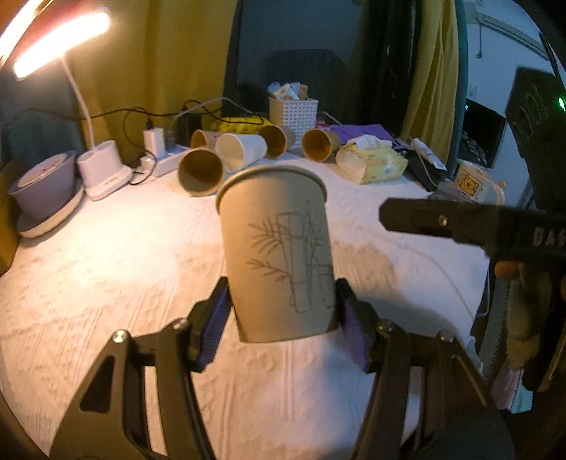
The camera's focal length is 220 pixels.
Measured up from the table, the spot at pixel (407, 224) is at 11 centimeters.
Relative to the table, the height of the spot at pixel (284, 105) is 10 centimeters.
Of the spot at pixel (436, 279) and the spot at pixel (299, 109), the spot at pixel (436, 279) is lower.
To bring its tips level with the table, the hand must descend 5 centimeters.
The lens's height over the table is 17 centimeters.
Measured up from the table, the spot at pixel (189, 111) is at 10 centimeters.
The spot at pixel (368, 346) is 9 centimeters above the table.
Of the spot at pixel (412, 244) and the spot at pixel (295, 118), the spot at pixel (295, 118) is higher.
